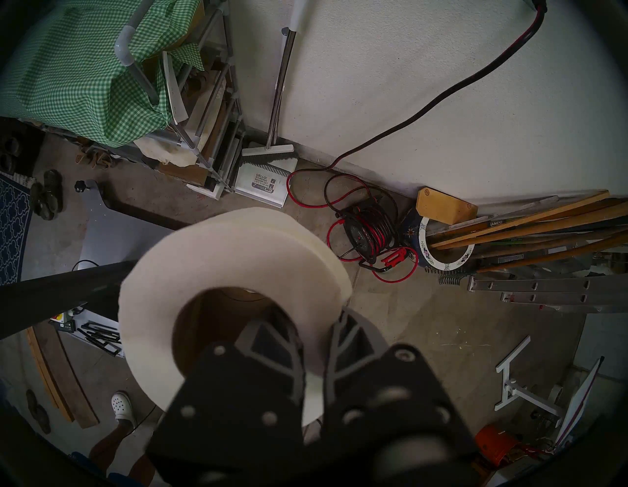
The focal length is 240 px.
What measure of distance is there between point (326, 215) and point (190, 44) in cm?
106.4

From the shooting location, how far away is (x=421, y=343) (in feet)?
4.799

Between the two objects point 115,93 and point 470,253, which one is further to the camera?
point 470,253

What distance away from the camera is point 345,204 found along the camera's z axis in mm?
1354

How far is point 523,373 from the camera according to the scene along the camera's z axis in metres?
1.702

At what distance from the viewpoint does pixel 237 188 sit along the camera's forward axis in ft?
3.978

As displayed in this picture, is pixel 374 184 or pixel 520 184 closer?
pixel 520 184

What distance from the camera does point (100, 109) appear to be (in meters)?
0.254

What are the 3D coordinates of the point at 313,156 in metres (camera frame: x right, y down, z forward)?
(0.017, -0.419, 1.206)

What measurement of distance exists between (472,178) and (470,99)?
0.483 meters

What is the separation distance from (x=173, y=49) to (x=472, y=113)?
681 mm

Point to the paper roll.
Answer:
(217, 271)

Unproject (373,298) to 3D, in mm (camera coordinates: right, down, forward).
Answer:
(377, 357, 1398)

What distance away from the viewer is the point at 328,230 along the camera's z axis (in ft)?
4.408

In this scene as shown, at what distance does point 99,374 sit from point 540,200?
2337 millimetres

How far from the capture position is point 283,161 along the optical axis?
1.199 metres

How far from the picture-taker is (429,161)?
893 mm

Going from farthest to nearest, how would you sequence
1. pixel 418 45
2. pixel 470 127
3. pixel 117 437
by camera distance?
pixel 117 437
pixel 470 127
pixel 418 45
